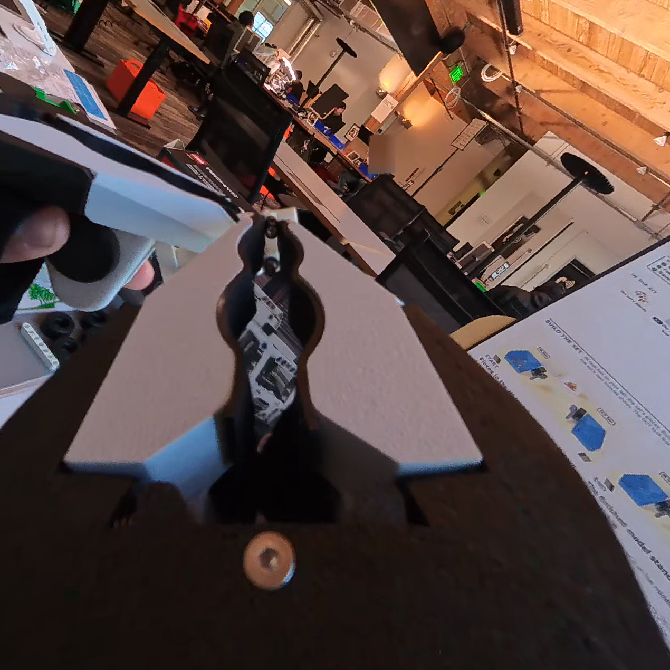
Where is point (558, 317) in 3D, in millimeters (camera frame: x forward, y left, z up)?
(496, -231, 27)

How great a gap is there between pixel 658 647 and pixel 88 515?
0.068 metres

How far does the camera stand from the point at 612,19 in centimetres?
374.4

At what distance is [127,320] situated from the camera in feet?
0.283

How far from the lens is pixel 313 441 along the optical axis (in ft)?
0.246

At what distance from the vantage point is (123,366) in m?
0.077

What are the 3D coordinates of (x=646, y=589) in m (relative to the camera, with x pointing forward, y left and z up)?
(0.398, -0.229, -0.185)

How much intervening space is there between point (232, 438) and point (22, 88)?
17.9 cm

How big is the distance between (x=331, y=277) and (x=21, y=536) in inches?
2.96

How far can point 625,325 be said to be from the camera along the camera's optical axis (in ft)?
1.601

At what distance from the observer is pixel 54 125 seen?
0.139 m

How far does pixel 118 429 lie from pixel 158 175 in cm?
11.9

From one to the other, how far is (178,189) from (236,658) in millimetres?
132

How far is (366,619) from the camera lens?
0.169 feet

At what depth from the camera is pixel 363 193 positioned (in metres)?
3.094

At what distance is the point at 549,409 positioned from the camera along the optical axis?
0.457 metres

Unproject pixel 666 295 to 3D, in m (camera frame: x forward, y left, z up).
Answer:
(0.502, -0.341, 0.051)
